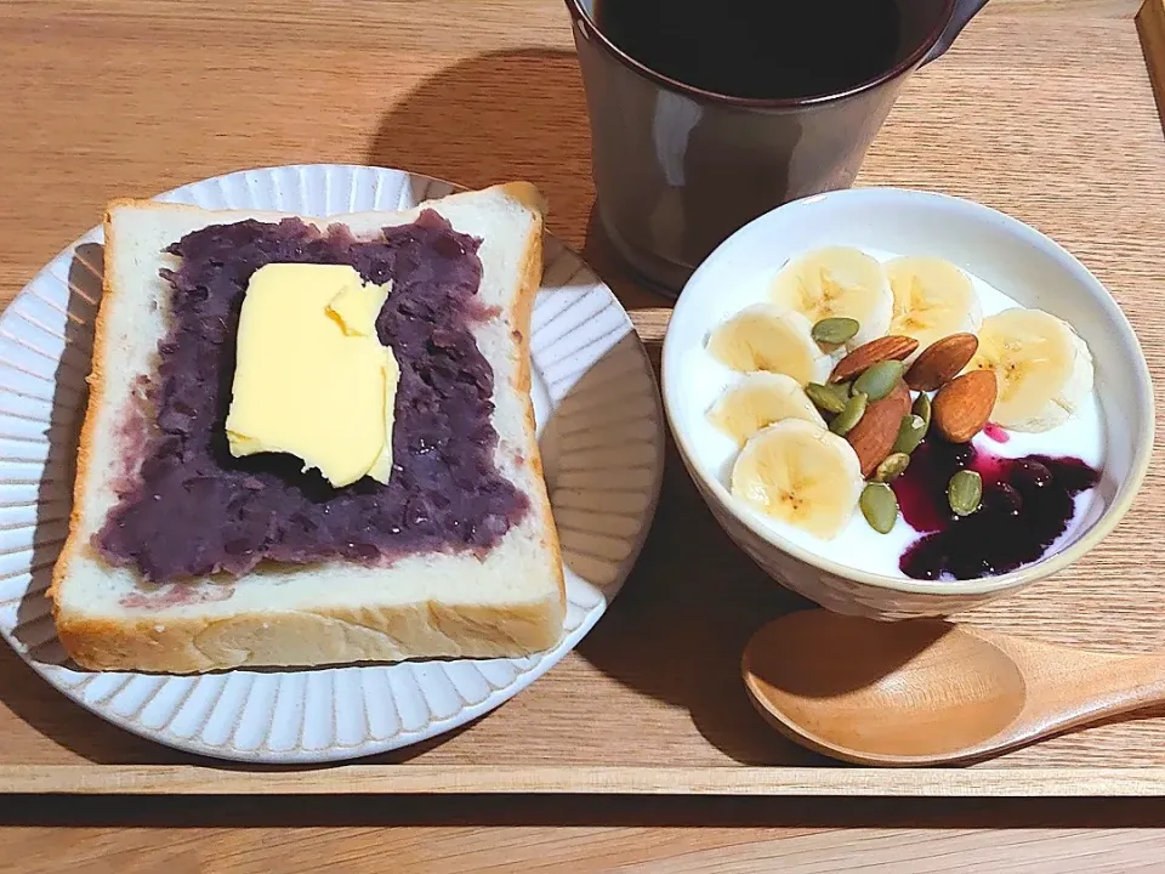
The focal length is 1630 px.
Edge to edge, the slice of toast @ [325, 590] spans 4.6 in.
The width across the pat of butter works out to 1.5 in.
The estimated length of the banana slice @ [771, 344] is 1.2 in.
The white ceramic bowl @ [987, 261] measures 4.6 in across.
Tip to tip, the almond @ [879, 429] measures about 0.9 in.
